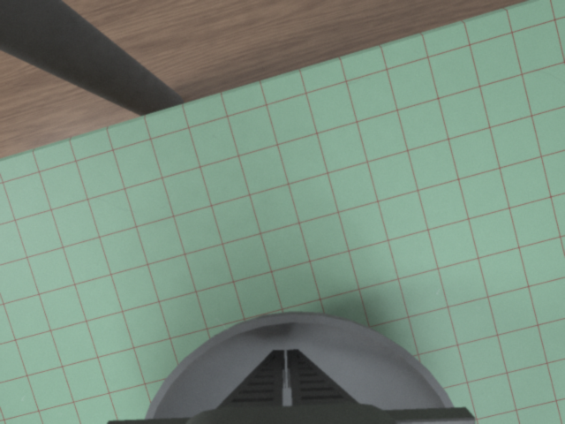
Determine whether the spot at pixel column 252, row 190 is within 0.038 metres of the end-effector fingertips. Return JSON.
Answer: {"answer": false}
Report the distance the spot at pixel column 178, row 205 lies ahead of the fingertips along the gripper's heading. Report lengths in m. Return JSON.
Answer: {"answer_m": 0.02}
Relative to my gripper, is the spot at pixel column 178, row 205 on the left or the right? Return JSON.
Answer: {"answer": "left"}
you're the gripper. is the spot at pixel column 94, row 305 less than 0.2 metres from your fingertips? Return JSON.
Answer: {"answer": true}
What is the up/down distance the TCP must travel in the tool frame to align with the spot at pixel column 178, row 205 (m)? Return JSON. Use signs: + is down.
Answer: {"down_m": -0.07}
